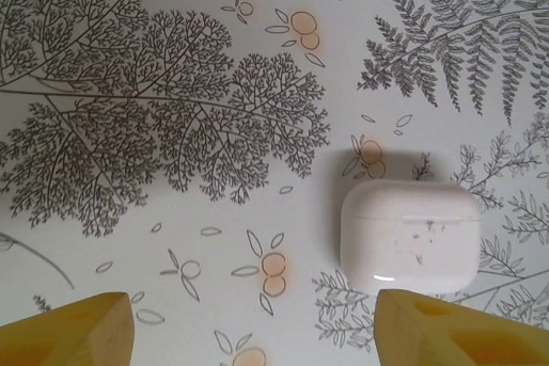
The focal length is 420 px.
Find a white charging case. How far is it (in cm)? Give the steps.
Position in the image: (411, 234)
Opposite edges: (340, 237), (480, 237)
Span in the image = 480 − 340 = 140 px
Real span ≈ 5.5 cm
Depth = focal length × real span ÷ span in the image = 420 × 5.5 ÷ 140 = 16.5 cm
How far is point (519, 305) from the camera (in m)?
0.192
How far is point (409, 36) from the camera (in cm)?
18.4
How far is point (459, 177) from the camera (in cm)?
18.7
